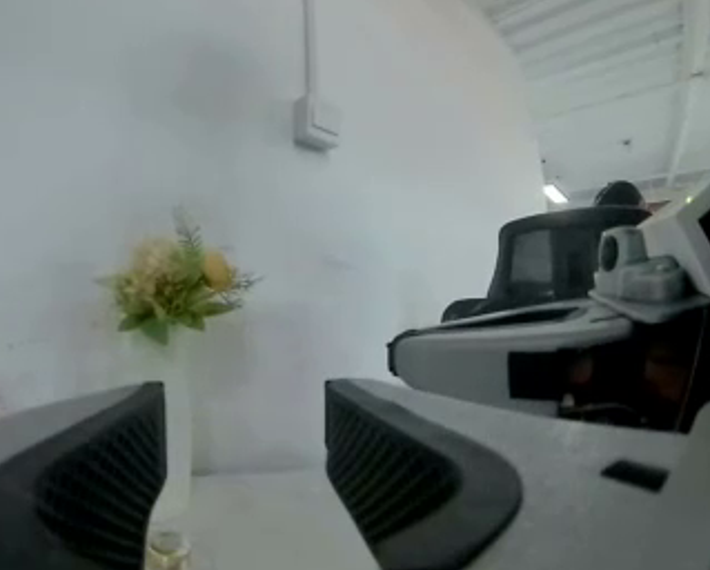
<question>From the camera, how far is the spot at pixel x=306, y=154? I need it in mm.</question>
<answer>602</answer>
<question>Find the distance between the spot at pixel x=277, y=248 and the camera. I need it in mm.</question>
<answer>559</answer>
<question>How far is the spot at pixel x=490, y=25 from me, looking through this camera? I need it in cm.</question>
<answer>173.3</answer>
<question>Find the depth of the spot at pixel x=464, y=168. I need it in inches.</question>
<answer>45.1</answer>
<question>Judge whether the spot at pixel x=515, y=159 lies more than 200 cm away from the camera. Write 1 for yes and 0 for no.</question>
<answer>0</answer>
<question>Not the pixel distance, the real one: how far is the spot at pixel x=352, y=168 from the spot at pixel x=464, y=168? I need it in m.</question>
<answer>0.605</answer>
